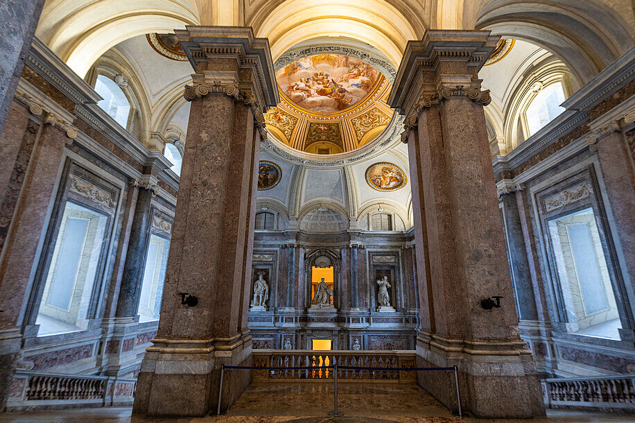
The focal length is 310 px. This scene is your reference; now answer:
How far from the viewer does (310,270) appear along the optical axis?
60.0 ft

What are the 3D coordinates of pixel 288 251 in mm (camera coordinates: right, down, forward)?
(-1669, 2288, 18143)

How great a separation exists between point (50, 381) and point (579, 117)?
13.5 meters

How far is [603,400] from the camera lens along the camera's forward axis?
6.08 metres

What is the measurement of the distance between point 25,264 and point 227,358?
523cm

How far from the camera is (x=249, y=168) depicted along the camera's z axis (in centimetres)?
586

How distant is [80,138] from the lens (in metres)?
8.44

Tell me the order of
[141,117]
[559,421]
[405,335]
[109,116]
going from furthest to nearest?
[405,335] → [141,117] → [109,116] → [559,421]

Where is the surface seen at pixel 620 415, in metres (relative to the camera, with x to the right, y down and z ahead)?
(4.67, 3.13, 4.72)

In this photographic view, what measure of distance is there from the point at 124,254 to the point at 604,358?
13542mm

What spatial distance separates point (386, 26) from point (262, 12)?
9.57 ft

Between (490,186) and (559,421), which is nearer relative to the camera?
(559,421)

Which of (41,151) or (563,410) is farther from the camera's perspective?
(41,151)

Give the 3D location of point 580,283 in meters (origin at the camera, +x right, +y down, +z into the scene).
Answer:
(7.64, 2.07, 8.87)

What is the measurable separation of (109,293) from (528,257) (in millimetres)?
13173

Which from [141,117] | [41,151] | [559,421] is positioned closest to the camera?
[559,421]

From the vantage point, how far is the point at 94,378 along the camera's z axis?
7.23 m

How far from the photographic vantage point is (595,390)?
20.5 feet

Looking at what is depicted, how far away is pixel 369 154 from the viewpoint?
1646 cm

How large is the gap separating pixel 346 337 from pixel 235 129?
14116 millimetres

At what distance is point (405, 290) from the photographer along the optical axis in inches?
697

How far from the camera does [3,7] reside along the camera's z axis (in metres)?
1.58

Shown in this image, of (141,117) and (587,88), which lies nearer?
(587,88)
